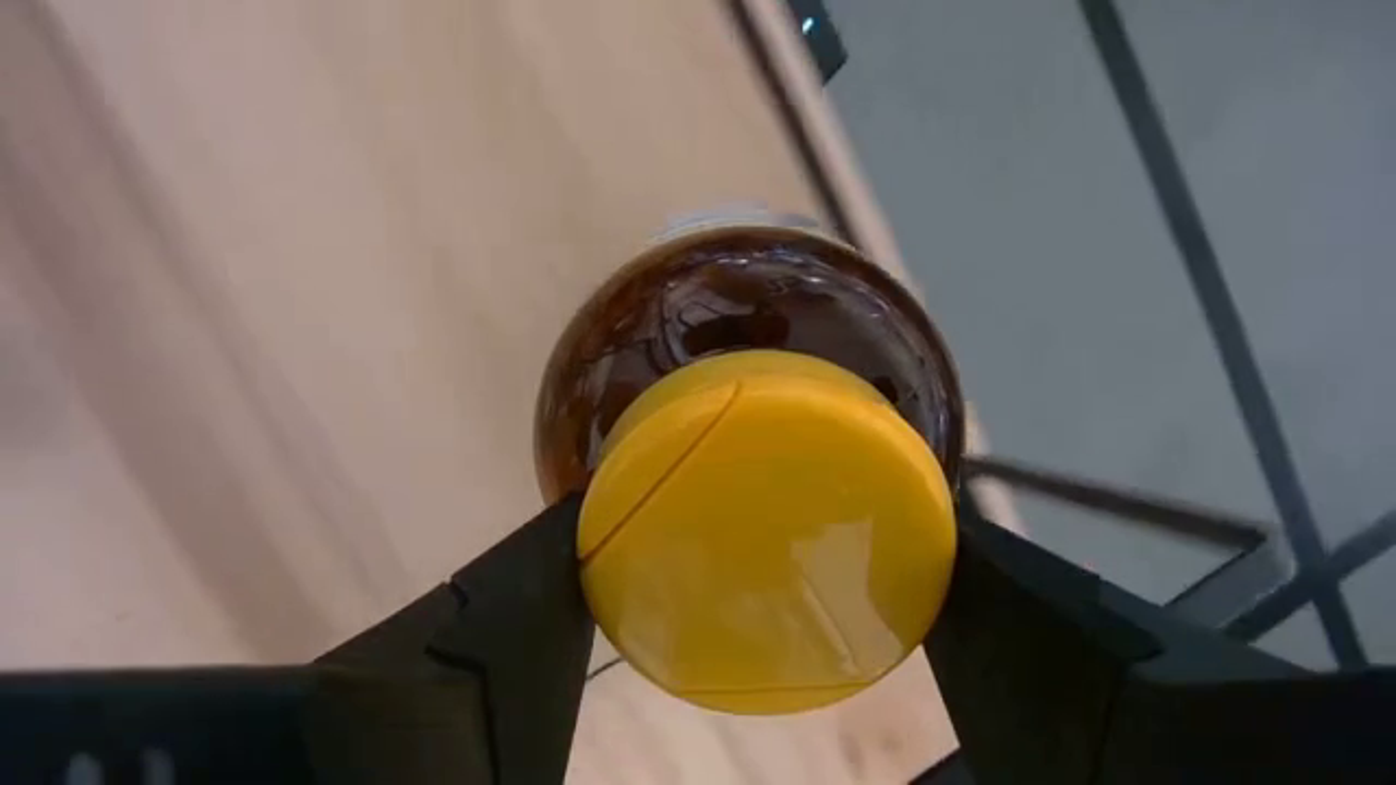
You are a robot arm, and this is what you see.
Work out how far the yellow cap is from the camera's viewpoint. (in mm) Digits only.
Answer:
85
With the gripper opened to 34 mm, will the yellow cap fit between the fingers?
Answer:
no
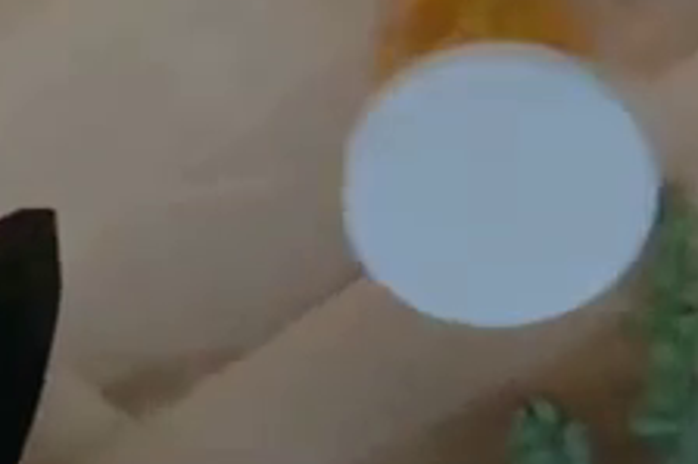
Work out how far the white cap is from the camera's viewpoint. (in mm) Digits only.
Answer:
147
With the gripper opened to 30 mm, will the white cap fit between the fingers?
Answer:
no
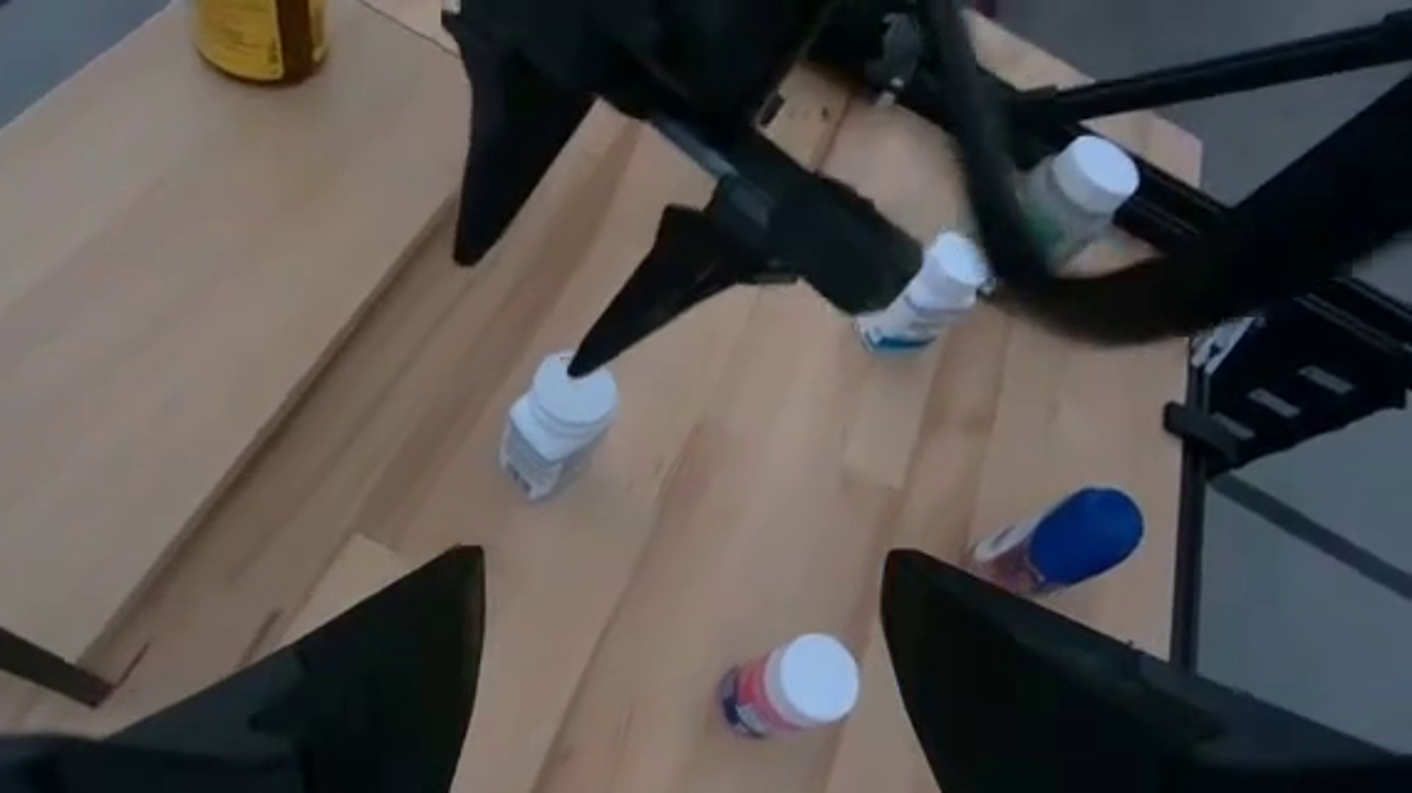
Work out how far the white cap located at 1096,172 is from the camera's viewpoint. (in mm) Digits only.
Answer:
524
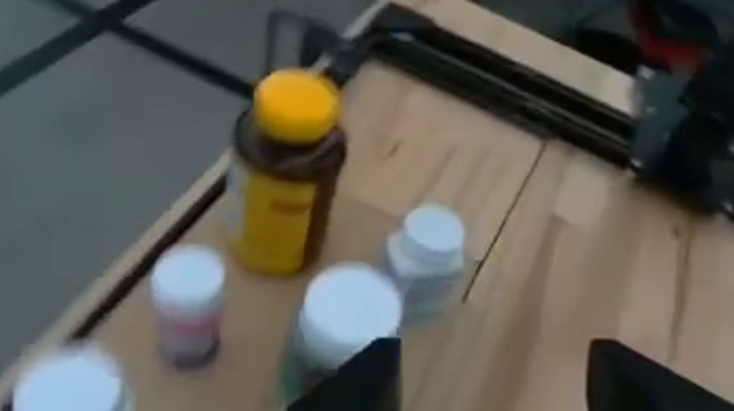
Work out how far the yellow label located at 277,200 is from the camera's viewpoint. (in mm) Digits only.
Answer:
421
